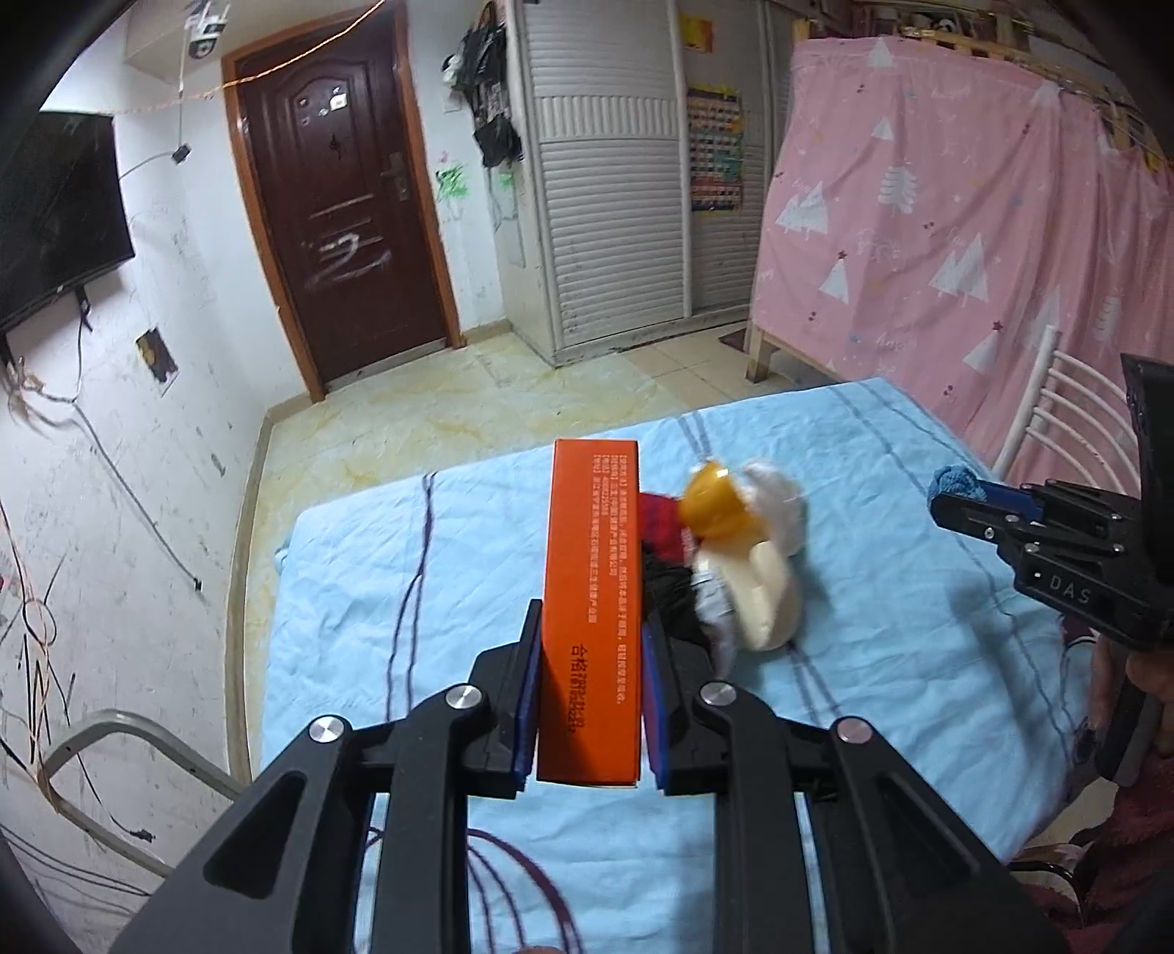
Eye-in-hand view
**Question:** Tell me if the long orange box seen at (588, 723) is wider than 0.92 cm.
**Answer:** Yes.

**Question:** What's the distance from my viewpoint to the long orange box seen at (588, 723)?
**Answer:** 9.3 cm.

